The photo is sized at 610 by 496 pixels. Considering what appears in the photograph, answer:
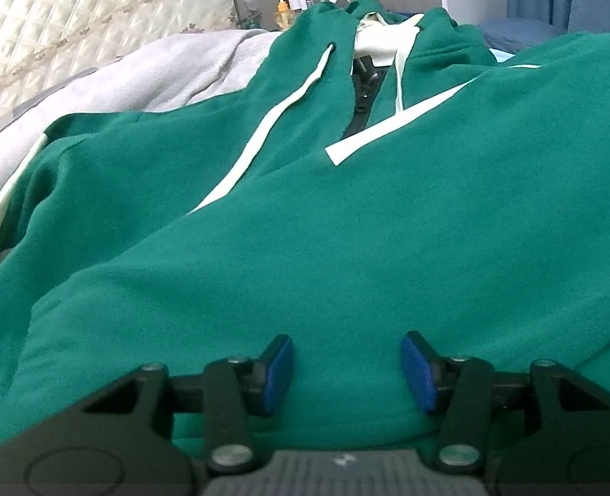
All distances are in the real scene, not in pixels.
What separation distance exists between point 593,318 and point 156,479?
0.465 feet

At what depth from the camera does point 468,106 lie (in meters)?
0.200

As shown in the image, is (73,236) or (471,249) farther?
(73,236)

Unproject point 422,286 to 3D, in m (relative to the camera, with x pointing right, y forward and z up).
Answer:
(0.048, 0.154, -0.016)

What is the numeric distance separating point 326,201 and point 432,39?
0.794 ft

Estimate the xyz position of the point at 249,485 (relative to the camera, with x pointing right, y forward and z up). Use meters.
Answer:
(-0.009, 0.050, -0.036)

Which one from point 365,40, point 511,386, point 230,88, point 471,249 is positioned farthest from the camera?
point 230,88

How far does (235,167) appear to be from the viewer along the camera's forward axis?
0.296 metres

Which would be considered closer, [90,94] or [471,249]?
[471,249]

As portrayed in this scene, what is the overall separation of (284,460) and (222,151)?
0.963 ft

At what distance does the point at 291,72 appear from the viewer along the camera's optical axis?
390 millimetres

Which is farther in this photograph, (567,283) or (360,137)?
(360,137)

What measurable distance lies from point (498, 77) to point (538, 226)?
0.372 feet

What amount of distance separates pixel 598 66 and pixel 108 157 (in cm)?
35.8

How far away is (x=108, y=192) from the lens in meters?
0.269

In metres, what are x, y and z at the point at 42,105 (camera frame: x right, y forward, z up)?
(-0.388, 0.434, 0.204)

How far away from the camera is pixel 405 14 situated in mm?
1025

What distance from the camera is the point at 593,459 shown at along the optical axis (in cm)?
4.3

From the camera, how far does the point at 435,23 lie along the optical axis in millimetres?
334

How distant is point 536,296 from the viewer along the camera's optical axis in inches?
5.15

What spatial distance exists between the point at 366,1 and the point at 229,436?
606 mm

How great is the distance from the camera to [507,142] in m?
0.170

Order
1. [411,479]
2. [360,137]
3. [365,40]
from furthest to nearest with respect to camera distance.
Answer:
[365,40], [360,137], [411,479]
